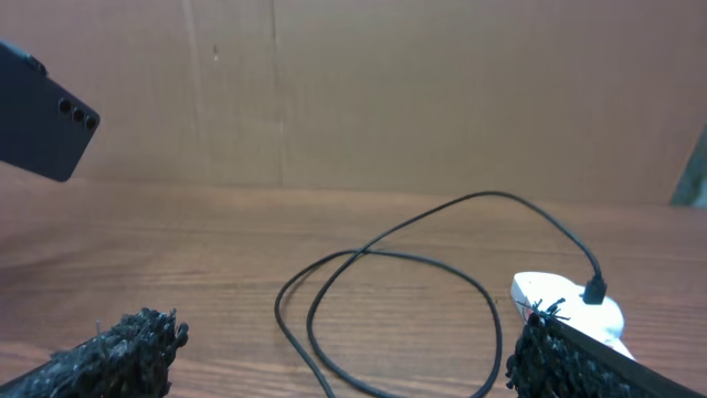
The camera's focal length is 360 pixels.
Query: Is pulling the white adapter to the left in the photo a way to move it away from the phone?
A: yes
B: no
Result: B
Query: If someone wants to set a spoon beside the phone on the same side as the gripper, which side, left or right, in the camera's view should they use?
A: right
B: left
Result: A
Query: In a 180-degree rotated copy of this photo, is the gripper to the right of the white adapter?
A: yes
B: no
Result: A
